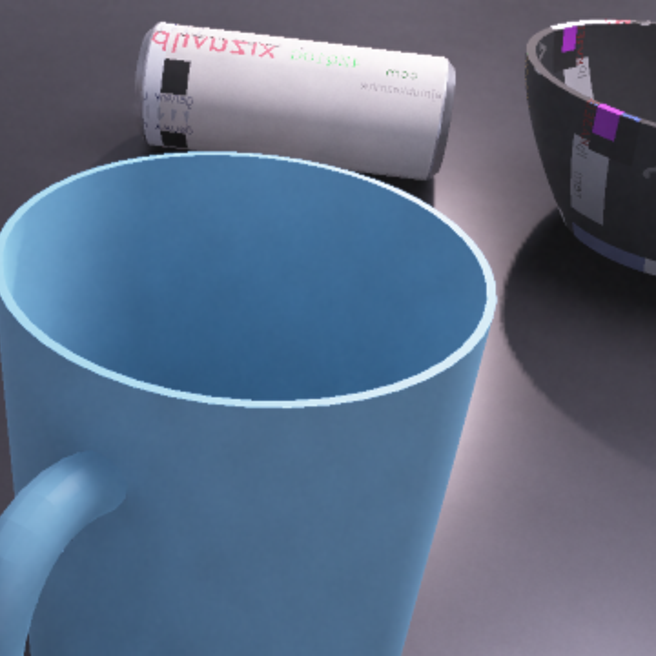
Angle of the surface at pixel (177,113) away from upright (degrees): 4
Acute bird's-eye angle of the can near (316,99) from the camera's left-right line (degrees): 4
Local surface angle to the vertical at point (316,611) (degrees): 1
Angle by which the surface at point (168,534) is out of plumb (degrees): 1
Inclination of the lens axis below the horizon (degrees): 33
